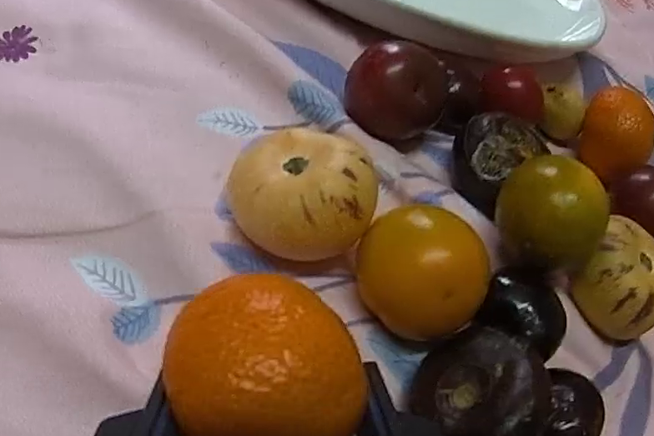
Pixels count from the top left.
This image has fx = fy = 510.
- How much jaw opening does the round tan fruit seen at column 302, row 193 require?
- 0.044 m
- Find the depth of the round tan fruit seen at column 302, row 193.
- 0.140 m
